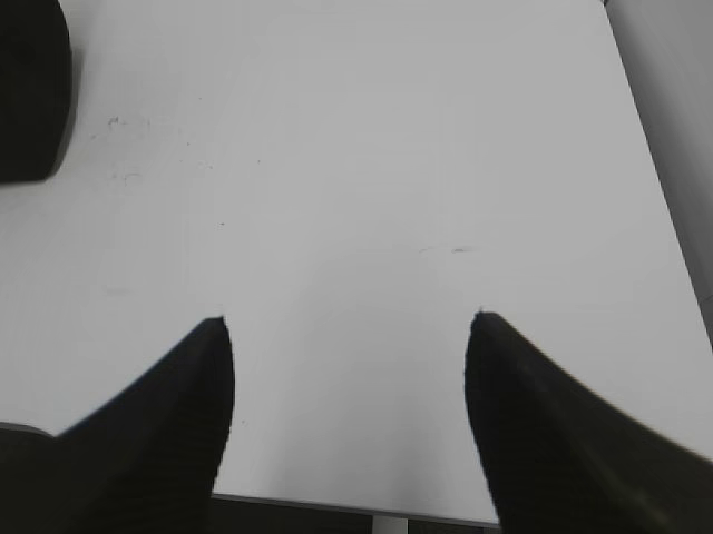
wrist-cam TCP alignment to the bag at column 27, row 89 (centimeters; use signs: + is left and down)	[+20.2, -1.9]
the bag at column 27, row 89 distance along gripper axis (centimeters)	26.6
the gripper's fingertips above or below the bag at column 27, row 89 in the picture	below
